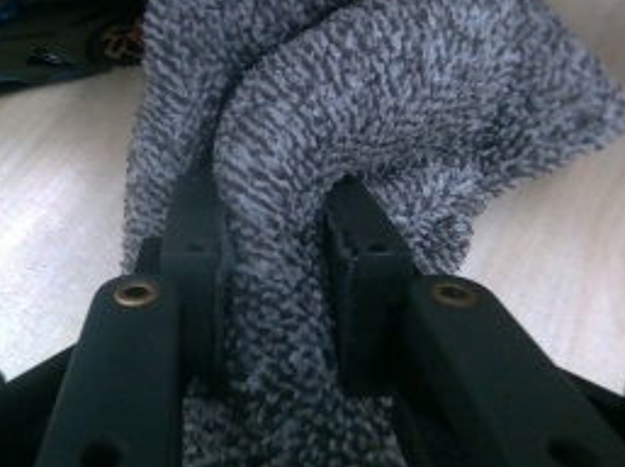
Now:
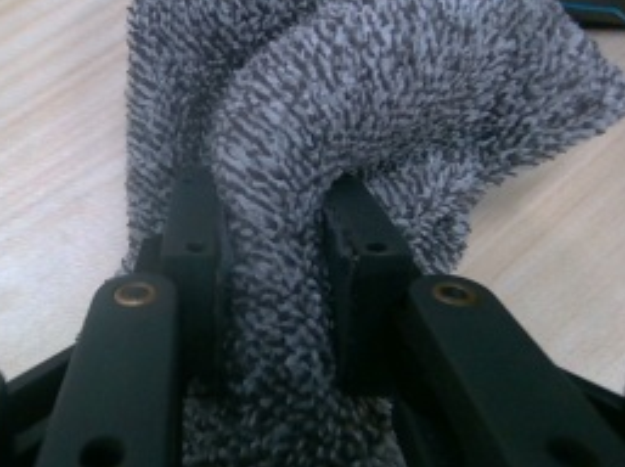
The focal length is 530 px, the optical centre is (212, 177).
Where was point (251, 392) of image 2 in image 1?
moved
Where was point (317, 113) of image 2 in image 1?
moved
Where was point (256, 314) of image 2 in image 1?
moved
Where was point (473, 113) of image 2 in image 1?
moved
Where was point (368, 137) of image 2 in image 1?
moved
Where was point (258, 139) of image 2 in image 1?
moved
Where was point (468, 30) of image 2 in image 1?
moved
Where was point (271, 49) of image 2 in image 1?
moved
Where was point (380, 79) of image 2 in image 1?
moved
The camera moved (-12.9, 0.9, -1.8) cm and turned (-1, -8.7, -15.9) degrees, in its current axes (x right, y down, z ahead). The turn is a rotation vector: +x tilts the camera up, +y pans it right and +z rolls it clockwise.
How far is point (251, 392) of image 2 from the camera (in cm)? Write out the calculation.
In image 1: it moved, so can't triangulate
Estimated depth ≈ 7.4 cm
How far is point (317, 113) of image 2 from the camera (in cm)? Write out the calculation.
In image 1: it moved, so can't triangulate
Estimated depth ≈ 7.7 cm
